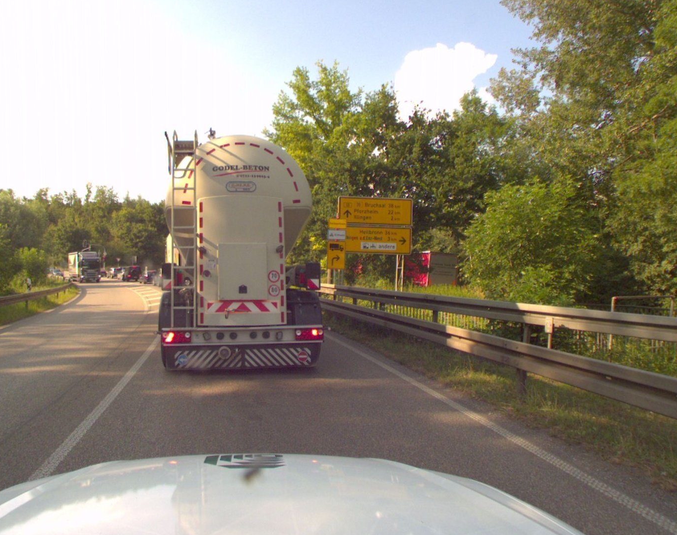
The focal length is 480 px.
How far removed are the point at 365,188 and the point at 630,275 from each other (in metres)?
13.4

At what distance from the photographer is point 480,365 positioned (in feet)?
26.8

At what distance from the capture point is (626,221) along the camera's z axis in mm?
25154

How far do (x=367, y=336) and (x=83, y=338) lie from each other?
6.62 meters

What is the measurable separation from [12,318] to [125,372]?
1157 cm

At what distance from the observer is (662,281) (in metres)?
25.6

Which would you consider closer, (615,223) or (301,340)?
(301,340)

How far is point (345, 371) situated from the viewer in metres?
7.58

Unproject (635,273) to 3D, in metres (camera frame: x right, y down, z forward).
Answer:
(13.75, 0.33, 26.79)

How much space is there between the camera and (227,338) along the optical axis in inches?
276

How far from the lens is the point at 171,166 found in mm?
7492

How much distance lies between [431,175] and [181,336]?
2086 centimetres

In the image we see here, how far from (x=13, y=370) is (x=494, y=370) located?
7.59 metres

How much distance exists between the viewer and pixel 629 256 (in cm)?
2763

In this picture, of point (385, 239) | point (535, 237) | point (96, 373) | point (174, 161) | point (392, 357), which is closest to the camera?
point (96, 373)

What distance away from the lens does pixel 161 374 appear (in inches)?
268

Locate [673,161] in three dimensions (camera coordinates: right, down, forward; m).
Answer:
(11.23, -3.64, 19.72)

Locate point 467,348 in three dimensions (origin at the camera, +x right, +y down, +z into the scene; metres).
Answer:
(1.67, 1.11, 7.14)

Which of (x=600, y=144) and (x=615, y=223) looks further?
(x=600, y=144)

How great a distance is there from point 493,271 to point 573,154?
15.8m

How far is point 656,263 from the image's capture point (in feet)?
84.2

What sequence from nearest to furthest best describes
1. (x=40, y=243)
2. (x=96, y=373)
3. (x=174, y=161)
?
(x=96, y=373) < (x=174, y=161) < (x=40, y=243)
